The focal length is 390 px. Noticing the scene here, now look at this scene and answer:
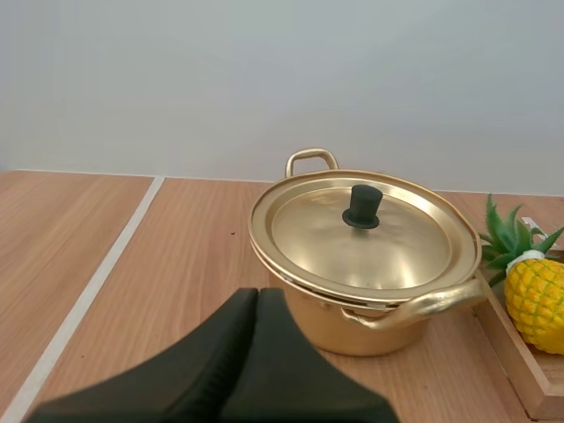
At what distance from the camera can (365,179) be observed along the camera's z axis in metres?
0.348

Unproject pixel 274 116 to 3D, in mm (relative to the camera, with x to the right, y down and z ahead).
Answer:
(-9, -111, 449)

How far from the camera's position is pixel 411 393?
0.814ft

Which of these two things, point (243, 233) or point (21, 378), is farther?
point (243, 233)

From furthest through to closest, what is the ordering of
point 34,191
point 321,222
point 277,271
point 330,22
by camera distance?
point 34,191 → point 330,22 → point 321,222 → point 277,271

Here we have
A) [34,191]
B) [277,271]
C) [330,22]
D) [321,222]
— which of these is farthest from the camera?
[34,191]

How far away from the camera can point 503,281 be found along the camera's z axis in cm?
32.8

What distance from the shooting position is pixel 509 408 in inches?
9.46

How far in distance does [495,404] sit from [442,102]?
0.320 metres

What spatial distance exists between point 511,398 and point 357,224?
154 millimetres

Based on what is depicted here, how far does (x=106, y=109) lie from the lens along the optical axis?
1.475 feet

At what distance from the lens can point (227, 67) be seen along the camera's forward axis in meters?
0.420

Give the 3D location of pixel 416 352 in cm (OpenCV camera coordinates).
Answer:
(9.9, 10.3, 27.7)

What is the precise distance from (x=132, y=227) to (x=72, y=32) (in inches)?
8.35

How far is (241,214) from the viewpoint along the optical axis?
0.429 meters

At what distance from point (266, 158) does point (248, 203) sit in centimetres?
6.6

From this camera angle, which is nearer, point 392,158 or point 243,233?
point 243,233

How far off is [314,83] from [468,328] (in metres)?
0.291

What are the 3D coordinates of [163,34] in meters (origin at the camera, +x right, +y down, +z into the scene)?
(-0.124, -0.185, 0.403)

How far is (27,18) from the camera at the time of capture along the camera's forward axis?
39.8 centimetres

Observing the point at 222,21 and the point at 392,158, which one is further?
the point at 392,158

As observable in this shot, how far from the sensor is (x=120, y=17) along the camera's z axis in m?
0.395

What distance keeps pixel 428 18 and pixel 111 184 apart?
0.404m
